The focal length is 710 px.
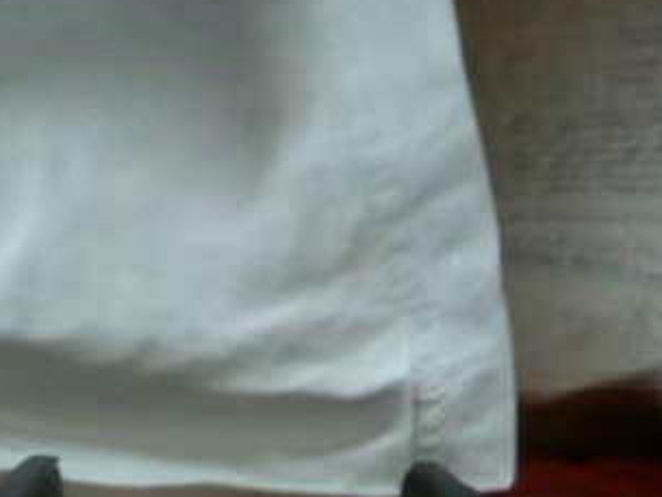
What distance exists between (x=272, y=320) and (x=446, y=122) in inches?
2.42

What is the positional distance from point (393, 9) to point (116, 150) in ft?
0.206

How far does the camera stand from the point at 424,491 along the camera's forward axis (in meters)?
0.090

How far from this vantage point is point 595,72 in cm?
12.6

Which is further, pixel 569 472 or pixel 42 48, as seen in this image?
pixel 569 472

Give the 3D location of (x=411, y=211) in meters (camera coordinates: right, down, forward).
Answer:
(0.016, -0.007, 0.146)

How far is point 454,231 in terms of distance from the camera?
148mm

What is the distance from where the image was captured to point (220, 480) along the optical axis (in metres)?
0.201

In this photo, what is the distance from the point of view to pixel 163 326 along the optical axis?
16.9 cm

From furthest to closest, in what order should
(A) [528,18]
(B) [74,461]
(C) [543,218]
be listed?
(B) [74,461] > (C) [543,218] > (A) [528,18]

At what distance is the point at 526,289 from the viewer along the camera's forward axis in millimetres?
154

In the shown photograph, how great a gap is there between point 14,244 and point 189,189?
48mm

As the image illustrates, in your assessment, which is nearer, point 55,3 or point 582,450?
point 55,3

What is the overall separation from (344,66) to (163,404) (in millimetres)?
106

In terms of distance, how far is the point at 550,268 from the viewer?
0.150 m

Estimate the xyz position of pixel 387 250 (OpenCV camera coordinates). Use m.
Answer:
(0.011, 0.000, 0.152)

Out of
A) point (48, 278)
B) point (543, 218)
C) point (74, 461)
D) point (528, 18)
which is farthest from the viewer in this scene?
point (74, 461)

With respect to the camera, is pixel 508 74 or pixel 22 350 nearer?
pixel 508 74

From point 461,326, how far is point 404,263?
0.069 ft

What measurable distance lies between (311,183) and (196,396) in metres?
0.073

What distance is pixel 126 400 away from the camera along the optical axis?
7.36 inches

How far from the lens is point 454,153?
13.7 centimetres

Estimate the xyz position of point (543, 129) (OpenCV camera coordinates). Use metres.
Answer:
(0.038, -0.021, 0.132)
